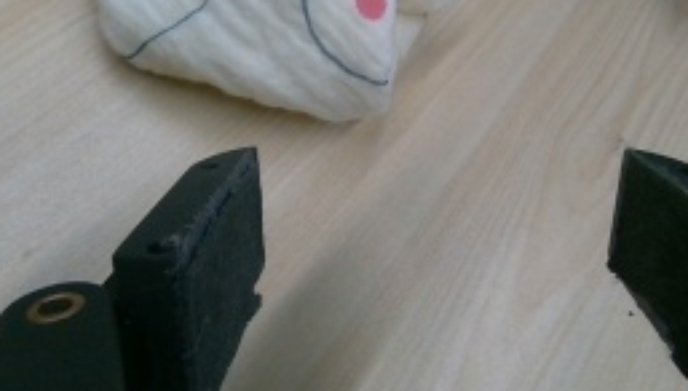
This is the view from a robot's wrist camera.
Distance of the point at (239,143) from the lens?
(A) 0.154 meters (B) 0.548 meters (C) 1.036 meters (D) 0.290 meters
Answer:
A
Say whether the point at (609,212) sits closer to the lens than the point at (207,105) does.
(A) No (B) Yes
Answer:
A
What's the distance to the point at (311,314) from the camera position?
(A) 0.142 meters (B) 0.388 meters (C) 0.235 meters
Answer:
A
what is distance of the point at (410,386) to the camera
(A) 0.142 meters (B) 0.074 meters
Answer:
A
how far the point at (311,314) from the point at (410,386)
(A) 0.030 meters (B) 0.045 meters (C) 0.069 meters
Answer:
A
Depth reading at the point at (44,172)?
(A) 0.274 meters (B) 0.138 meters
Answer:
B
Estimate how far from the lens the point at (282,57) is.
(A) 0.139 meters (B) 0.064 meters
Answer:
A
